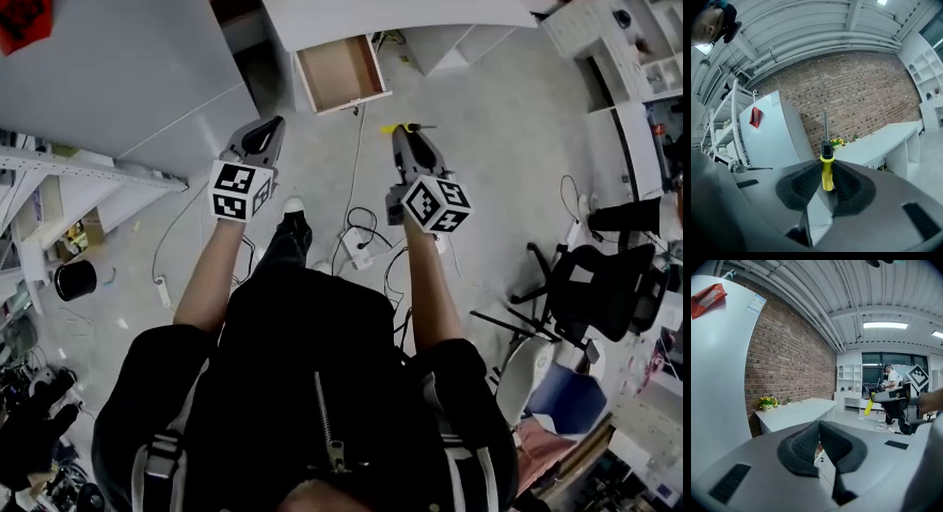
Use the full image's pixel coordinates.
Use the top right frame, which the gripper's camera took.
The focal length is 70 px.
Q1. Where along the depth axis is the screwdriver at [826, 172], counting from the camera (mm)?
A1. 106 millimetres

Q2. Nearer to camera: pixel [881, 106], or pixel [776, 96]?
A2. Pixel [776, 96]

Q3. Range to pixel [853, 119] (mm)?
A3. 1053 millimetres

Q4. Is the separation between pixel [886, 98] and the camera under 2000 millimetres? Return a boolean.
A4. True

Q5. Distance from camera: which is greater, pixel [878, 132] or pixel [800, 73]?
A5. Pixel [800, 73]

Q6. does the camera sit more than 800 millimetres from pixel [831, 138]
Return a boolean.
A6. True

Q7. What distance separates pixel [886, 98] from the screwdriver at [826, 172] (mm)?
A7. 1665 millimetres

